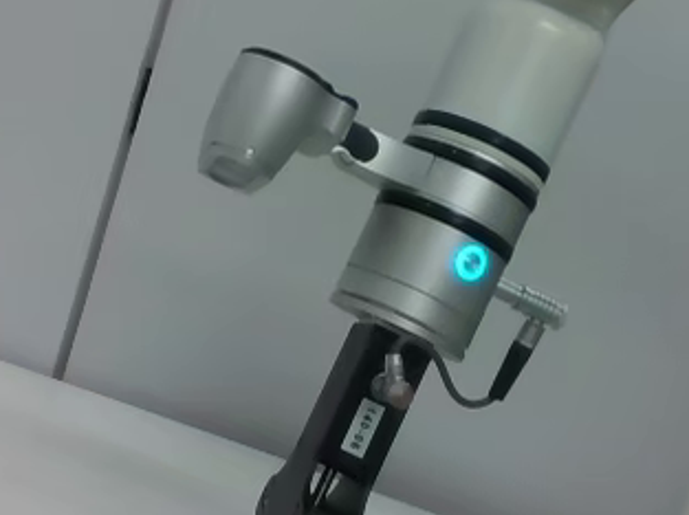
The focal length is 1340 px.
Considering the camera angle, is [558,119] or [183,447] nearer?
[558,119]

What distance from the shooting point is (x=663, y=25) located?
765 millimetres

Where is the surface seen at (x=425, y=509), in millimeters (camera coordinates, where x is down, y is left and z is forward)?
(153, -49, 824)

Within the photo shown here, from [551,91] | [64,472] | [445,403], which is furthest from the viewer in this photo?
[445,403]

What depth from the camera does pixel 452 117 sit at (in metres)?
0.505

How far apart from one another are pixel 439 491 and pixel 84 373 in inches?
8.99

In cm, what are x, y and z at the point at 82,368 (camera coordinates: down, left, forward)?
(6.9, 16.2, 82.5)

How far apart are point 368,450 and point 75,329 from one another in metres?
0.378

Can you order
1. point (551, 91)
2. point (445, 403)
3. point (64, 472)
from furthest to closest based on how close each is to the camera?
point (445, 403), point (64, 472), point (551, 91)

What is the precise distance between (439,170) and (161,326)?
14.23 inches

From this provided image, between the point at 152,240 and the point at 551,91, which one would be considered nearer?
the point at 551,91

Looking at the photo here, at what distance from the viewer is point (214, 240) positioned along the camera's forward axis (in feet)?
2.648

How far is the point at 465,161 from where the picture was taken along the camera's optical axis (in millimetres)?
496

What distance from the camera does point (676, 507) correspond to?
2.688 ft

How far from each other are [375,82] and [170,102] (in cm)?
12.3

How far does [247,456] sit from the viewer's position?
31.36 inches

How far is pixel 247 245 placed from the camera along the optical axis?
0.806 m

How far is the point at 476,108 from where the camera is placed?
19.83 inches

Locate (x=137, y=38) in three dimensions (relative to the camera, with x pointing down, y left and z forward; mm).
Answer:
(-131, 123, 790)

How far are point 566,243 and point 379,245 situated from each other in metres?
0.318

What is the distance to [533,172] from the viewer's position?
0.503m

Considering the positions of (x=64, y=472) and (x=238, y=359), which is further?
(x=238, y=359)

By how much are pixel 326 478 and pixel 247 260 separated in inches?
13.24
